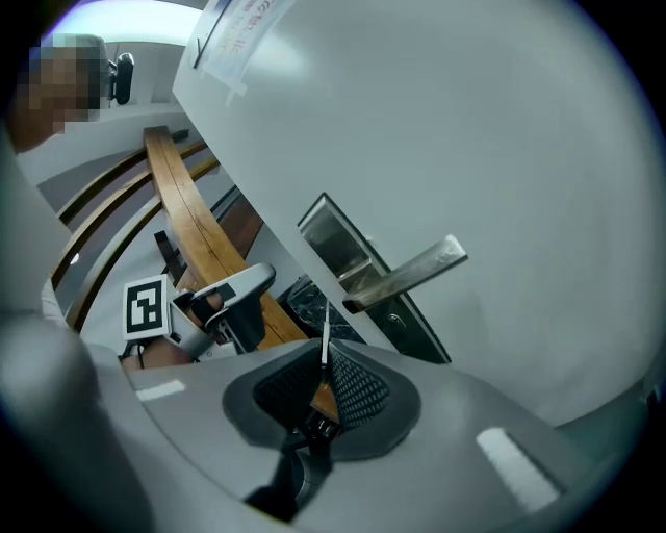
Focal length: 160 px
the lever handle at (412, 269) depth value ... 0.121 m
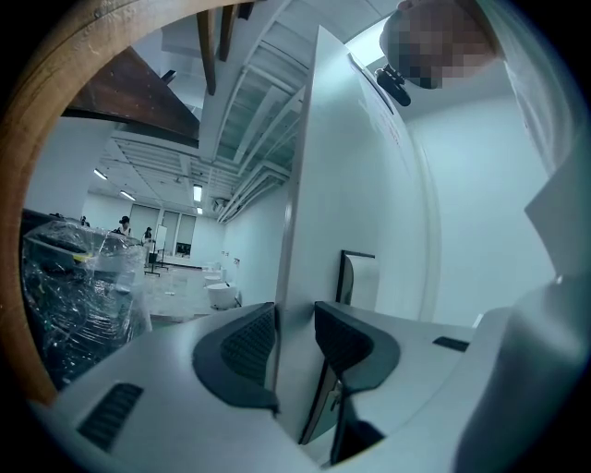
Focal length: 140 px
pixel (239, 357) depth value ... 0.062 m
